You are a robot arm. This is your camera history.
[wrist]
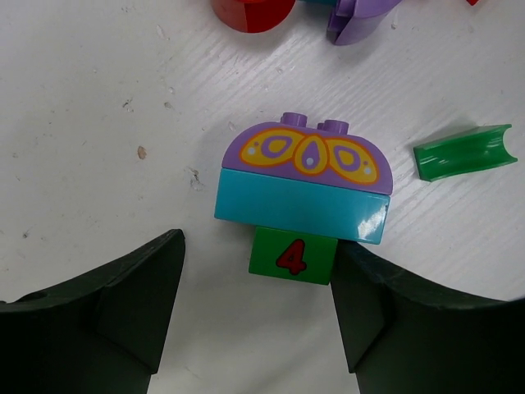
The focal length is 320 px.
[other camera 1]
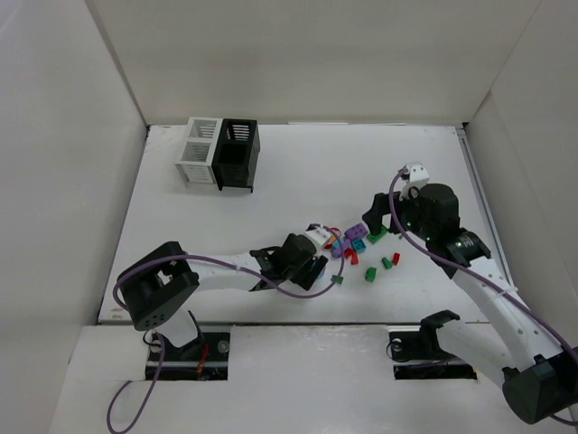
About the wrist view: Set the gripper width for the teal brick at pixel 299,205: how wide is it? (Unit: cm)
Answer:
1.8 centimeters.
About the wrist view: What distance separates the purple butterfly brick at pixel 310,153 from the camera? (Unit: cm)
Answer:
11.3 centimeters.
